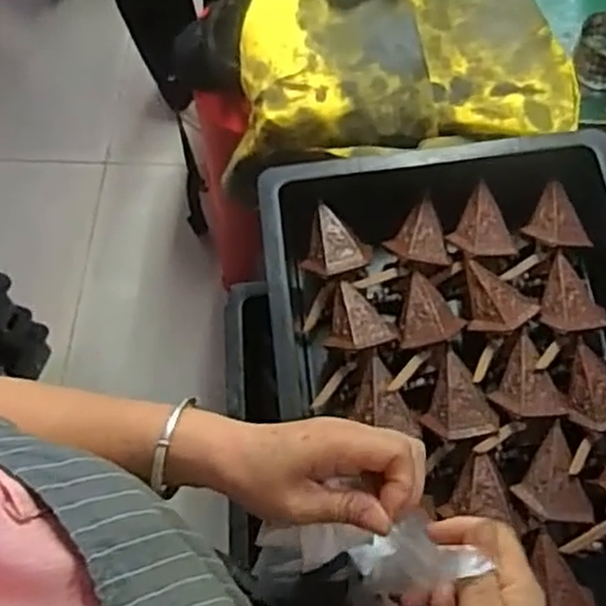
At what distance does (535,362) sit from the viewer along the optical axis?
1.941 ft

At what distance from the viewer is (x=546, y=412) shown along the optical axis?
56.8 centimetres

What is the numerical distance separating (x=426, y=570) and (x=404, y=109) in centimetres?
48.5

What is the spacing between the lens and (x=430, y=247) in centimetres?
64.1

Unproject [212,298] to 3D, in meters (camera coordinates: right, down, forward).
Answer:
(-0.174, -0.011, 1.467)

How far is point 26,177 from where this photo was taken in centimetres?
161.5

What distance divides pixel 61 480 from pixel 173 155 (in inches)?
52.97

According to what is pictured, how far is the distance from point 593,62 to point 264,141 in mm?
350

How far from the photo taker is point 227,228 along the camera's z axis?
4.611 feet

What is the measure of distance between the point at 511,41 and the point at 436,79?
0.10 metres

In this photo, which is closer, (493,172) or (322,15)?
(493,172)

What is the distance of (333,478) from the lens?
40.6cm

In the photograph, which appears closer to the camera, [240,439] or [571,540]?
[240,439]

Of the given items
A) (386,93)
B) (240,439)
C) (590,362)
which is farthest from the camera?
(386,93)

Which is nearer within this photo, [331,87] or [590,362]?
[590,362]

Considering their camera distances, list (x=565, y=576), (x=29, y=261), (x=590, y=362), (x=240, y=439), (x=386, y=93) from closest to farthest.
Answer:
(x=240, y=439) → (x=565, y=576) → (x=590, y=362) → (x=386, y=93) → (x=29, y=261)

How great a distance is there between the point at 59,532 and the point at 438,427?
356mm

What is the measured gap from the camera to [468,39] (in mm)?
776

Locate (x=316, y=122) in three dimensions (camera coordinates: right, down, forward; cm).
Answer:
(1.6, -18.9, 75.3)

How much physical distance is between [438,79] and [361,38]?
0.10 meters

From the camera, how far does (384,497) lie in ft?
1.30

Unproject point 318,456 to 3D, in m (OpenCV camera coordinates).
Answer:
(0.010, 0.083, 0.397)

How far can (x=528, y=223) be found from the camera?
2.112 ft
